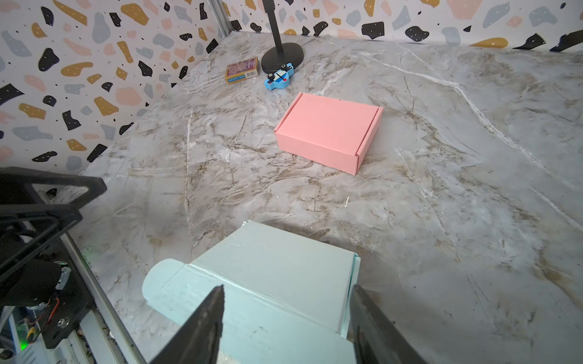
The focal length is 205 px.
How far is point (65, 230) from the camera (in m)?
0.168
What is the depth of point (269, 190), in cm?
34.9
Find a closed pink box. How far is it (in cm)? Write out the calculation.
Pixel: (327, 129)
Opposite edges: (285, 113), (371, 142)
Size in pixels = sqrt((371 - 285)^2 + (142 - 113)^2) = 91 px
True size ≈ 15.8 cm
Distance = focal length * true size / size in pixels = 205 * 15.8 / 91 = 35.6 cm
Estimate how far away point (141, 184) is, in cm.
43.8
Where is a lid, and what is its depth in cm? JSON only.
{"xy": [275, 262], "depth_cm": 20.5}
